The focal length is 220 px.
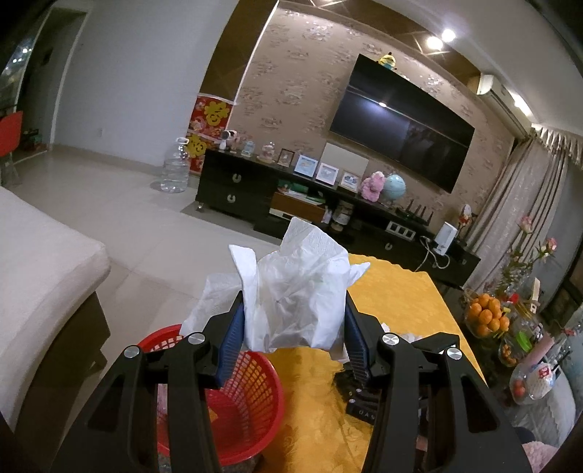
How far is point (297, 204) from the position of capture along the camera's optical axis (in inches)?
57.55

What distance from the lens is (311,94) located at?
4.786ft

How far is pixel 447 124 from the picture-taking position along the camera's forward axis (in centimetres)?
137.0

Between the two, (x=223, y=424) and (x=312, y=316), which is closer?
(x=312, y=316)

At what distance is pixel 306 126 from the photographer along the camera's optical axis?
5.185 feet

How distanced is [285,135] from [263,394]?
1713mm

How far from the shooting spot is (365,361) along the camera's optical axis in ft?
0.217

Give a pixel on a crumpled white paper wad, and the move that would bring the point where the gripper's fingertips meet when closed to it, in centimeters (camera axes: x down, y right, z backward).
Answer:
(295,287), offset (-1.3, 0.2, 2.5)

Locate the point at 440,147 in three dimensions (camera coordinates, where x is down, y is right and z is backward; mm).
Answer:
(-788, 1245, -1464)

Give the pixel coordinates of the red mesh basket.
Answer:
(251,393)

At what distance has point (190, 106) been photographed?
1.494 meters

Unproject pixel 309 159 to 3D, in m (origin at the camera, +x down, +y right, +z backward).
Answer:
(-0.532, 0.115, -1.378)

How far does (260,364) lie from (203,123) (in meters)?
1.824

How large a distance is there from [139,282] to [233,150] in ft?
3.292

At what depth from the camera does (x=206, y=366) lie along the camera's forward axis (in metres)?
0.063

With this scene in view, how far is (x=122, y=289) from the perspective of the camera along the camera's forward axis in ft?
2.271

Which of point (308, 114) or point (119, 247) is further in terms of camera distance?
point (308, 114)

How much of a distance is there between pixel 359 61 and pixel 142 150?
2023 mm

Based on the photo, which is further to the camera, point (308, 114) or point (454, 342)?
point (308, 114)
